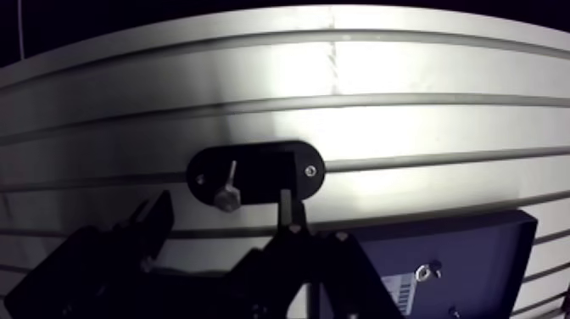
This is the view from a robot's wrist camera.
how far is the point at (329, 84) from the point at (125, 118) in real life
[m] 0.165 m
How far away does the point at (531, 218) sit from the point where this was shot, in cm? 23.0 cm
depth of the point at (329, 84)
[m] 0.233 m
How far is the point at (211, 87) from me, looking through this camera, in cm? 23.3 cm
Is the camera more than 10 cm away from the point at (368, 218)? yes
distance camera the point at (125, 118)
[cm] 24.2 cm
